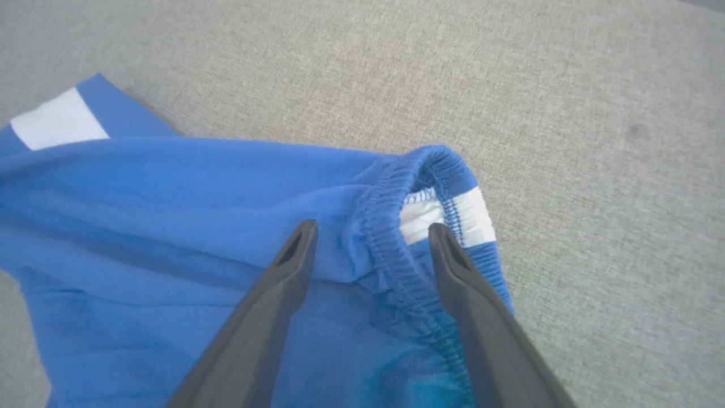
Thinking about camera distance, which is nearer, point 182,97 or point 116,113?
point 116,113

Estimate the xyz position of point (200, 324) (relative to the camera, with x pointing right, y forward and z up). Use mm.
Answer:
(-65, 111, -49)

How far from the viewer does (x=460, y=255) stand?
8.6 cm

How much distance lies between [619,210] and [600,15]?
4.59 inches

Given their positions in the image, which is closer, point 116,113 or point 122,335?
point 122,335

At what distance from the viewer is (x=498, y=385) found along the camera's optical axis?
0.056 m

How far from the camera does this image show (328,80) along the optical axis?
0.156 m

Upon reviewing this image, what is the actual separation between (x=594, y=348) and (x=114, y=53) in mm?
318

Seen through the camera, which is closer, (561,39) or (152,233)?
(152,233)

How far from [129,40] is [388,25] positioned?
0.583ft

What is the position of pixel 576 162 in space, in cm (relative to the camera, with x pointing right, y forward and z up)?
(10.0, 12.8, 1.8)

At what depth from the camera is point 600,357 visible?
108 mm

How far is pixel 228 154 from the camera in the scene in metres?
0.130

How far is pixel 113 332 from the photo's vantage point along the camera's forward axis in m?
0.113

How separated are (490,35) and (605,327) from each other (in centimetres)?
15.3

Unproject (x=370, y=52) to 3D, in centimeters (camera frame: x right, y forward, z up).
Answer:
(0.5, 15.7, 8.5)

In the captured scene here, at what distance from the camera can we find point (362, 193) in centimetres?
11.7

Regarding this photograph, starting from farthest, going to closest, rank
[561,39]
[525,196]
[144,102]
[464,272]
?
1. [144,102]
2. [561,39]
3. [525,196]
4. [464,272]

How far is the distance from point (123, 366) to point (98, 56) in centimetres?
20.5

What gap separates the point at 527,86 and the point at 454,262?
0.366ft

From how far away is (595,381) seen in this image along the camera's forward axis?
0.106m

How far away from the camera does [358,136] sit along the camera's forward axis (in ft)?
0.473

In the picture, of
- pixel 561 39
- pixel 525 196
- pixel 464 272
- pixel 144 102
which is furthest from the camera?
pixel 144 102
